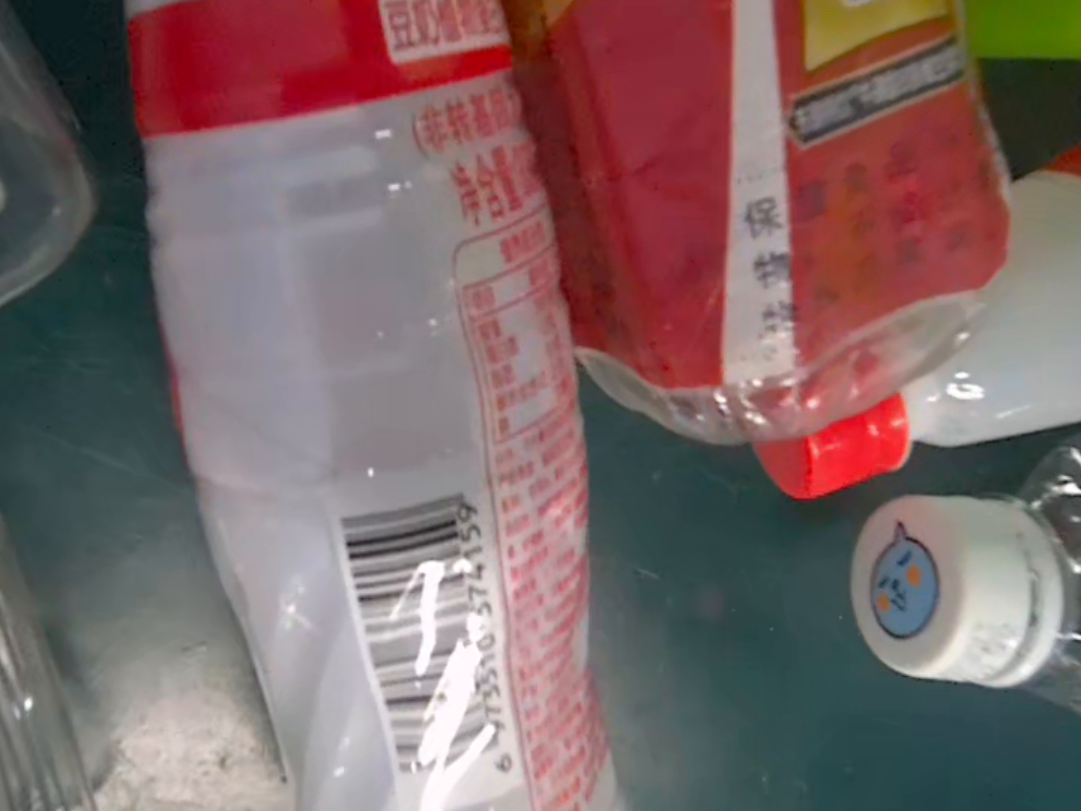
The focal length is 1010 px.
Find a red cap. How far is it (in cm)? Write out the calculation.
Location: (825, 466)
Edge pixels: (772, 478), (909, 429)
Size in pixels = √((909 − 772)² + (478 − 429)²) = 145 px
True size ≈ 2.3 cm
Distance from the camera = focal length × true size ÷ size in pixels = 1010 × 2.3 ÷ 145 = 16.0 cm
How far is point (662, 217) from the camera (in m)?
0.118
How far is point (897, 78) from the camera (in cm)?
11.7
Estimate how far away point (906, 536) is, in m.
0.177
